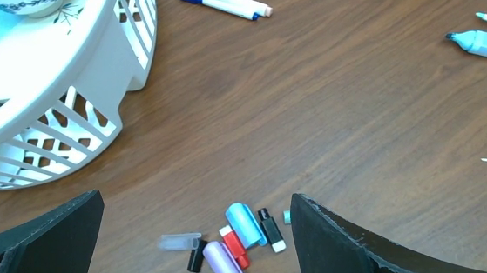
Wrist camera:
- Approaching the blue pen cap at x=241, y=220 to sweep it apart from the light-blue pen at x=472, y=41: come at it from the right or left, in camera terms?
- right
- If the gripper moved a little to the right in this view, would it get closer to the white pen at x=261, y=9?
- yes
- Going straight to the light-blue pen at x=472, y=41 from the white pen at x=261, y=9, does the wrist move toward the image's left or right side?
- right
